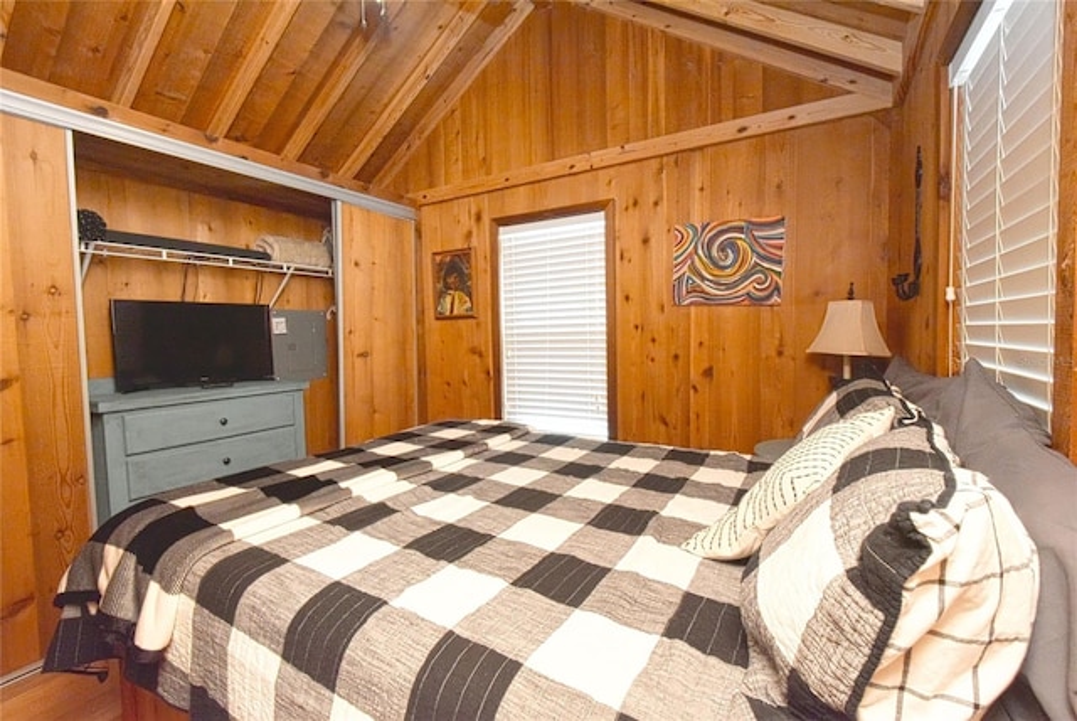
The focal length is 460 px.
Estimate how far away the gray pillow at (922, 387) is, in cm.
144.0
